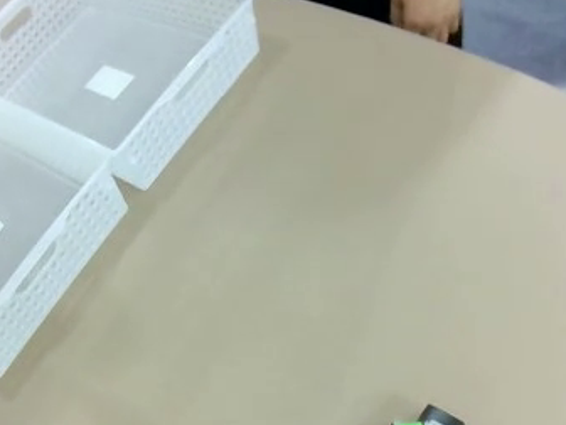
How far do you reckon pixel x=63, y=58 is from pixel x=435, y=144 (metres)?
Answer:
0.434m.
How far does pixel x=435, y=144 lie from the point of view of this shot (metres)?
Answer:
0.520m.
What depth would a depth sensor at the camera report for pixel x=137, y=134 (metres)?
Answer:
0.496m.
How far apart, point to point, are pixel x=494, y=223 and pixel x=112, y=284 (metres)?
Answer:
0.321m.
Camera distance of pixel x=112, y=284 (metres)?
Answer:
0.506m.
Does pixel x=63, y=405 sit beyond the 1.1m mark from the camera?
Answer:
No.
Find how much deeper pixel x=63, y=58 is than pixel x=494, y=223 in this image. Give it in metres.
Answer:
0.201m.
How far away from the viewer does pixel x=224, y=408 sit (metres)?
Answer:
0.432m.
